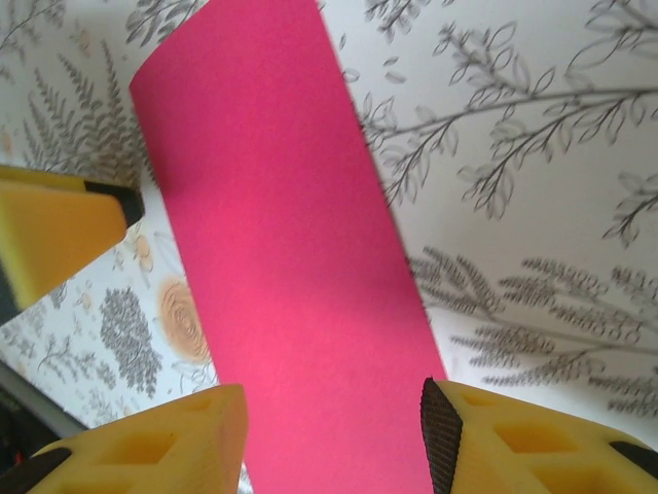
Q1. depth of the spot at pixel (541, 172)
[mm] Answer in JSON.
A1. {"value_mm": 92}

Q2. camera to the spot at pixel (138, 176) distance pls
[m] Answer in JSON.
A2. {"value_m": 0.183}

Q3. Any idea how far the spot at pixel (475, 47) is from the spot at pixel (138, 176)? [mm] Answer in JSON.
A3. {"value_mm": 153}

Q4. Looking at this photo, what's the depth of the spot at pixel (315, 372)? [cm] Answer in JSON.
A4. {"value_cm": 14.5}

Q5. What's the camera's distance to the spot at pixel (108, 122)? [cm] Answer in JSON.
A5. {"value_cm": 18.9}

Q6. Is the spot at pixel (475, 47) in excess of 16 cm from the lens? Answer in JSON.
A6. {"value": false}

